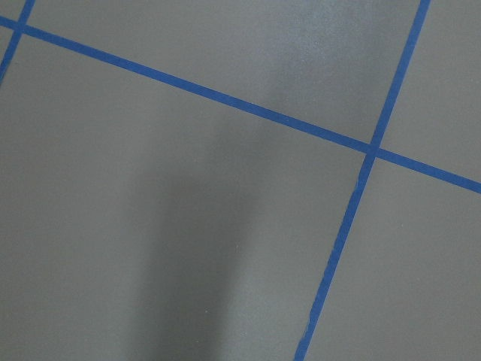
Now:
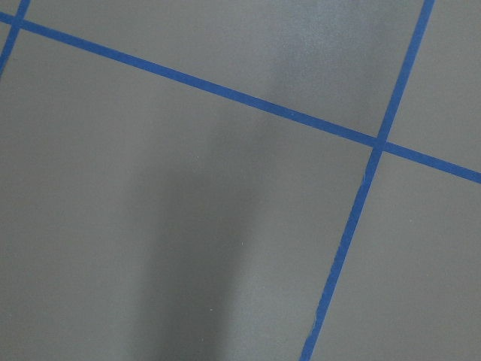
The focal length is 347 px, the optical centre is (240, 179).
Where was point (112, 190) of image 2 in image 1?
[110, 193]
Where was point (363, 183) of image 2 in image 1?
[356, 188]
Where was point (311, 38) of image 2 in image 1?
[307, 47]
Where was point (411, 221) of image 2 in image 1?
[403, 226]
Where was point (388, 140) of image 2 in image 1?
[381, 146]
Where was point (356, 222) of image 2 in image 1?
[349, 226]
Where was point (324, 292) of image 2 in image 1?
[317, 295]
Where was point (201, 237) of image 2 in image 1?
[197, 240]
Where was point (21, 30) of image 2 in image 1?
[23, 35]
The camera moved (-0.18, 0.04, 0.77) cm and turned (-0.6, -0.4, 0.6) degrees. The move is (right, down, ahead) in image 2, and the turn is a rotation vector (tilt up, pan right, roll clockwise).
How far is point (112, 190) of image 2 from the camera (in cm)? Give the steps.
Same point in image 1: (110, 193)
Lens distortion: small
Corrected for the turn = (110, 193) rotated by (0.6, 0.4, -0.6) degrees = (113, 191)
Disparity in x = 113 - 112 = 1 px, too small to triangulate
Depth by eye ≈ 37.0 cm
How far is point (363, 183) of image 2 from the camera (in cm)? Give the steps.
Same point in image 1: (356, 188)
Lens distortion: small
Corrected for the turn = (356, 188) rotated by (0.6, 0.4, -0.6) degrees = (359, 183)
Disparity in x = 359 - 363 = -4 px, too small to triangulate
Depth by eye ≈ 36.6 cm
